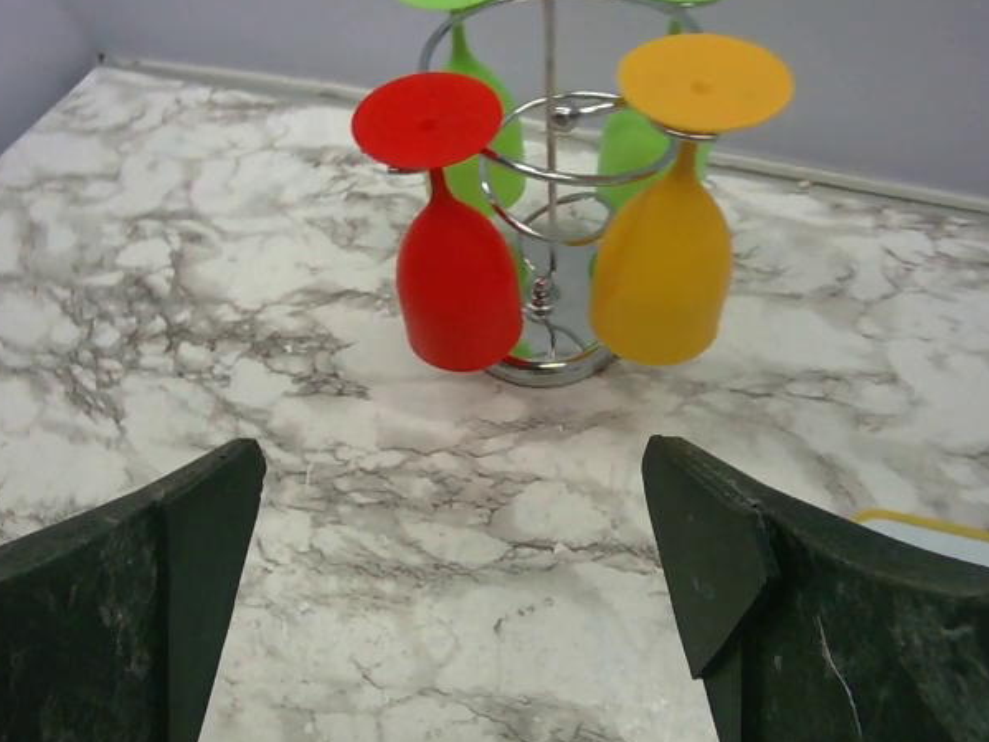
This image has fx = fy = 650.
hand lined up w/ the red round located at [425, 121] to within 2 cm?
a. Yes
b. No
b

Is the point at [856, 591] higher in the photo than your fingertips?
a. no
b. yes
a

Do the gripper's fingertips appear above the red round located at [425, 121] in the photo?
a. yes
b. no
b

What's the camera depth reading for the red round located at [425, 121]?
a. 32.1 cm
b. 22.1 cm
a

